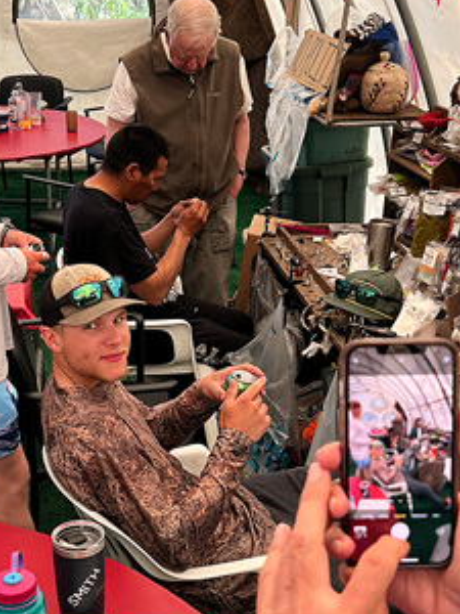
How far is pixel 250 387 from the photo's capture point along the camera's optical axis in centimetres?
276

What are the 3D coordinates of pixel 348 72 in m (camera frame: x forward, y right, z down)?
(4.55, 0.54, -1.07)

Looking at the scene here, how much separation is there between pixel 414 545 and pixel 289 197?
559 cm

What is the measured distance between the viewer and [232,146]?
5.38 meters

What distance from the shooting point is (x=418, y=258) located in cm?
422

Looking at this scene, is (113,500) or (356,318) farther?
(356,318)

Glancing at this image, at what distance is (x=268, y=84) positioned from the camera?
7.84m

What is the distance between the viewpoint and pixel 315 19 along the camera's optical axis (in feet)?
27.0

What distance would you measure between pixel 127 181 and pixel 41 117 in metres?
4.75

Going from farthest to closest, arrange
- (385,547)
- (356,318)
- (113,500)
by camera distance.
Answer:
(356,318) → (113,500) → (385,547)

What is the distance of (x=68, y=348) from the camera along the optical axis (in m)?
2.71

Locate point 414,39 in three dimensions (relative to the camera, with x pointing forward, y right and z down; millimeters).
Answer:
(5954, 1091, -1593)

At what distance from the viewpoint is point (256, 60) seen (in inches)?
373

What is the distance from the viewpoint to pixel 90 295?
270cm

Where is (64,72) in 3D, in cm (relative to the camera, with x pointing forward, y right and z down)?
(1097, -189, -266)

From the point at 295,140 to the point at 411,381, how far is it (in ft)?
16.0

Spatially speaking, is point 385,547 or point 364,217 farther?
point 364,217

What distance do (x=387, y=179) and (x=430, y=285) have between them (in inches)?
50.4

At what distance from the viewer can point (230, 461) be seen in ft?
8.62

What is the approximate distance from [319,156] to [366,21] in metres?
1.94

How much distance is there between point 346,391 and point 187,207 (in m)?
3.29

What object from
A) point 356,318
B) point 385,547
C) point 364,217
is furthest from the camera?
point 364,217
